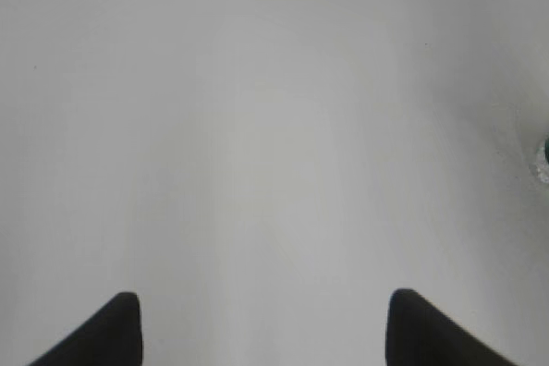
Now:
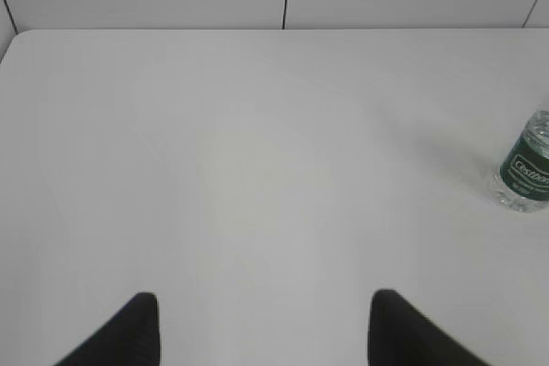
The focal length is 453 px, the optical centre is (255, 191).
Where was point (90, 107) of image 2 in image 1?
[83, 59]
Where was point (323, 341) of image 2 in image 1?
[333, 344]
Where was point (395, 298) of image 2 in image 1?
on the gripper
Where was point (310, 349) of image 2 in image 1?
[319, 353]
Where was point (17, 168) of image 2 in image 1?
[9, 139]
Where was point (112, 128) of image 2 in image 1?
[109, 87]
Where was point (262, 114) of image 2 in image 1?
[275, 67]
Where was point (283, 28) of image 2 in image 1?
out of view
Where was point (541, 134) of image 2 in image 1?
out of view
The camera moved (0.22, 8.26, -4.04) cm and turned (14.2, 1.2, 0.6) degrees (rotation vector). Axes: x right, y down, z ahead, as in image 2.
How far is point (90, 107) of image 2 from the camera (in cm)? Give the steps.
Same point in image 1: (83, 59)
Lens distortion: small
Without the rotation = (83, 59) rotated by (-14.2, -1.2, -0.6) degrees = (78, 176)
Shift in y = 176 - 107 = 69 px
Pixels from centre = 176 - 191 = -15 px
Depth = (focal length × move down - pixels from centre × move ahead) / shift = (453 × 8.26 - (-15) × (-4.04)) / 69 = (3741.78 - 60.6) / 69 = 3681.18 / 69 = 53.4 cm
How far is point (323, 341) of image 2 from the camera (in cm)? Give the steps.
Same point in image 1: (333, 344)
Lens distortion: small
Without the rotation = (333, 344) rotated by (-14.2, -1.2, -0.6) degrees = (335, 482)
Shift in y = 482 - 341 = 141 px
Pixels from centre = 482 - 191 = 291 px
Depth = (focal length × move down - pixels from centre × move ahead) / shift = (453 × 8.26 - 291 × (-4.04)) / 141 = (3741.78 - (-1175.64)) / 141 = 4917.42 / 141 = 34.9 cm
